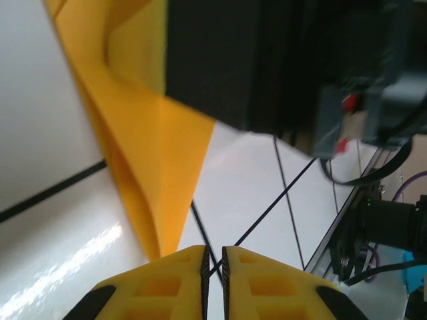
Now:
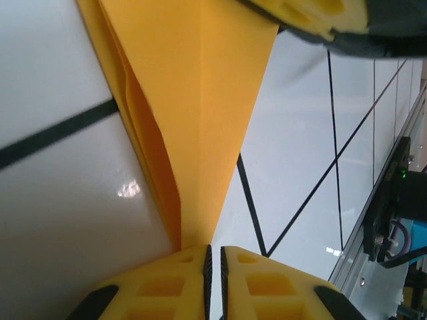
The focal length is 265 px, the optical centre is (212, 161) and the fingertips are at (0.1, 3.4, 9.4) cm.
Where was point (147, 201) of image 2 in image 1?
[125, 228]
